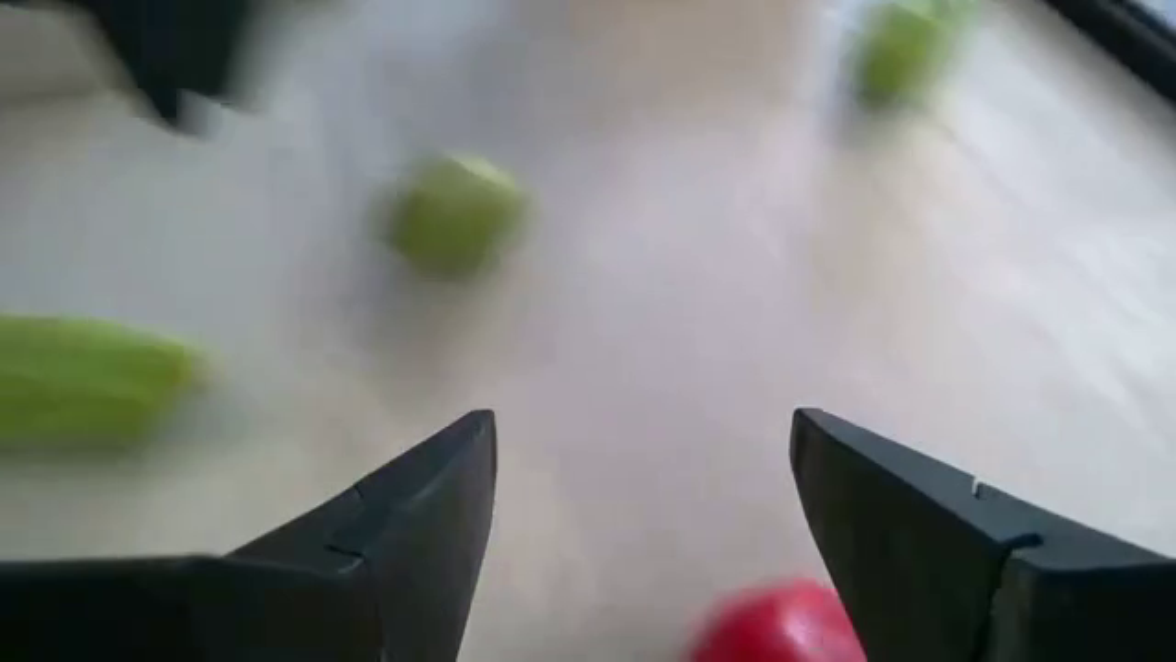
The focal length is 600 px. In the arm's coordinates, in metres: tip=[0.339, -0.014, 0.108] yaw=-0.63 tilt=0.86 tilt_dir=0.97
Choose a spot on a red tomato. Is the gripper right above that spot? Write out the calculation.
Red tomato: pixel (774, 616)
Going straight down, the gripper lands at: (638, 543)
Offset right in the image ≈ 0.035 m
Offset up in the image ≈ -0.026 m
Image right, in the arm's axes = (cos(yaw), sin(yaw)) = (cos(-0.63), sin(-0.63)) = (0.808, -0.589)
Image up, in the arm's axes = (-sin(yaw), cos(yaw)) = (0.589, 0.808)
Move = offset right × image right + offset up × image up = 0.035 × (0.808, -0.589) + (-0.026) × (0.589, 0.808) = (0.013, -0.042) m
Target = tip + move = (0.339, -0.014) + (0.013, -0.042) = (0.352, -0.056) m
Length of the move = √(0.013² + (-0.042)²) = 0.044 m
Lined up (within 0.02 m)? 0.044 ≥ 0.02, so no
